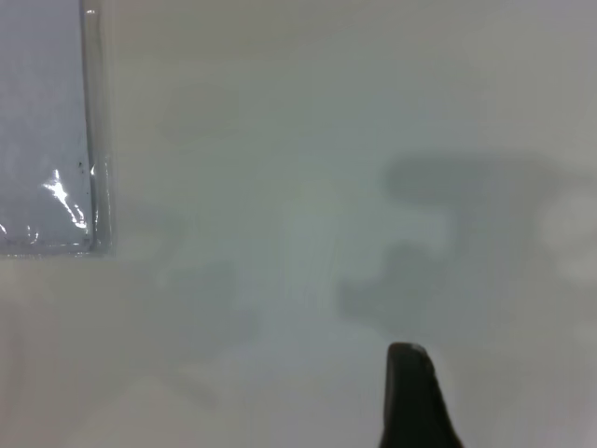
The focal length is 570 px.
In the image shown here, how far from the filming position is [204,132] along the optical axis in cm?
35.4

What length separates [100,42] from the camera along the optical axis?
0.357 metres

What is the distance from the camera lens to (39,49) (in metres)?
0.360

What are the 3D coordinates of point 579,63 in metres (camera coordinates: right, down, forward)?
(0.166, -0.096, 0.333)

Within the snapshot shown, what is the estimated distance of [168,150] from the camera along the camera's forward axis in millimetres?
357

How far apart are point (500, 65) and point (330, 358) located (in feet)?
0.668

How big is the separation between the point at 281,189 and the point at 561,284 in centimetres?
17.6

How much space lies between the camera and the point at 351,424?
35.5cm

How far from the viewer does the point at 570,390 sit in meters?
0.342

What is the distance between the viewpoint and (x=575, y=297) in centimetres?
33.9

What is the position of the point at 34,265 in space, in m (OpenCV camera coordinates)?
(-0.167, 0.024, 0.368)

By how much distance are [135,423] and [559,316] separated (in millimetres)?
270

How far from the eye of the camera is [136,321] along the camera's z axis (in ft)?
1.195

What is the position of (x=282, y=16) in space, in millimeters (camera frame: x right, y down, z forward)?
(-7, -129, 347)

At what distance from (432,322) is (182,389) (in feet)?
0.534

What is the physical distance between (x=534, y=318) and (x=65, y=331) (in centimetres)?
29.2

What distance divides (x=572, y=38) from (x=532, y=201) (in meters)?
0.097

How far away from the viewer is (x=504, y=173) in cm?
33.9
